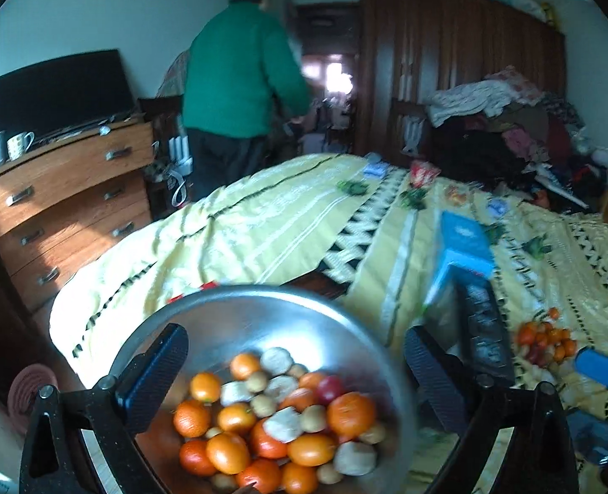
In camera coordinates, the spot at (191, 384) has a depth of twenty-three centimetres.
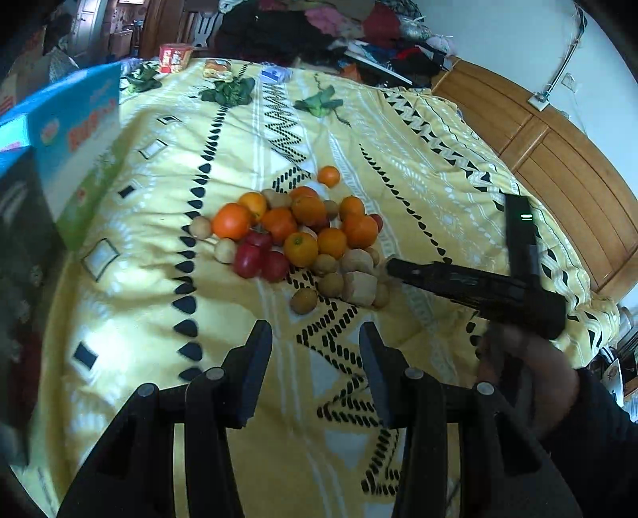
In camera coordinates, the spot at (403, 154) has a depth of fifty-six centimetres.
